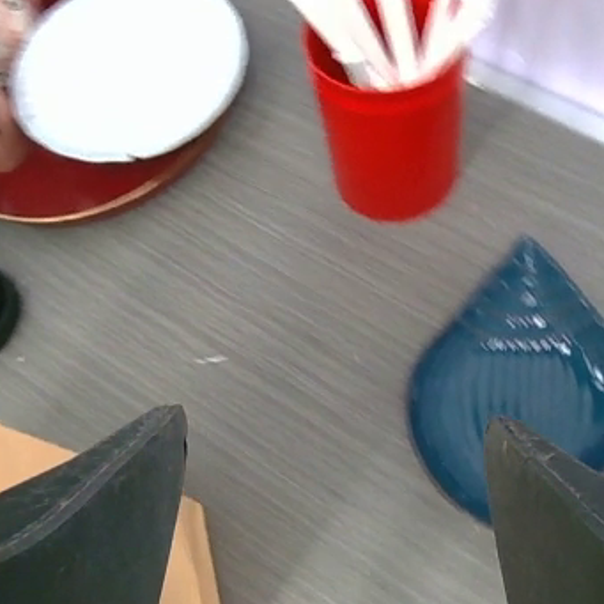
**If you guide a person facing the camera toward the blue leaf dish located at [528, 353] by clock directions, with 12 straight ahead, is it closer to 3 o'clock or 9 o'clock?**
9 o'clock

**Pushing the blue leaf dish located at [528, 353] leftward: does that bring it nearer the image centre?**
yes

